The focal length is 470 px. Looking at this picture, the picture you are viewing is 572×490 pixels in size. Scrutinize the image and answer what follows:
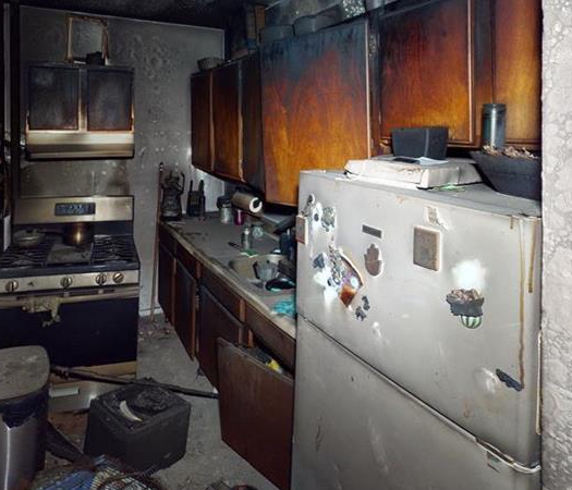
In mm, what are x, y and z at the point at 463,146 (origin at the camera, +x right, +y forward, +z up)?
(601, 1606, 337)

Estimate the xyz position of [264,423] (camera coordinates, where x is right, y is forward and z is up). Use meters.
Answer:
(-0.10, 2.03, -0.75)

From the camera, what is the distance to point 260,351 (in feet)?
7.66

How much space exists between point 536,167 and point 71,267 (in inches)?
105

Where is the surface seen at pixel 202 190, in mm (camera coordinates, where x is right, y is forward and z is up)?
(-785, 4308, 515)

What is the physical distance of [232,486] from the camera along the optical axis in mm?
2289

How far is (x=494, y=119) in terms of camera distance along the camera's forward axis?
4.29ft

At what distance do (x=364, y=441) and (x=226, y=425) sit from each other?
1138 millimetres

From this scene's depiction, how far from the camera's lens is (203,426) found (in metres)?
2.75

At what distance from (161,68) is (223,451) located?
10.4 ft

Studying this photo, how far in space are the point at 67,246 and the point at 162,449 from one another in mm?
1814

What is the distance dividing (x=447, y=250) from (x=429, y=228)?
0.07m

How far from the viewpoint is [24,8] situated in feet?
11.4

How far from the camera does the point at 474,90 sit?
1517mm

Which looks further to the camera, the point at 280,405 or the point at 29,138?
the point at 29,138

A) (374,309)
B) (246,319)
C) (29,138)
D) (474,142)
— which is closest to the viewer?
(374,309)

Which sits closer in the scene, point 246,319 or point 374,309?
point 374,309

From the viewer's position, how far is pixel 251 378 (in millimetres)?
2069

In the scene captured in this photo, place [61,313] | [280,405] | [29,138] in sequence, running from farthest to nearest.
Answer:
[29,138], [61,313], [280,405]

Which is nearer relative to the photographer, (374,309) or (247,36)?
(374,309)

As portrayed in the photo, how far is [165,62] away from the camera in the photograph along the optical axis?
407 cm

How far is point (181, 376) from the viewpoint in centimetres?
331

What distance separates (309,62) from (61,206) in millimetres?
2593
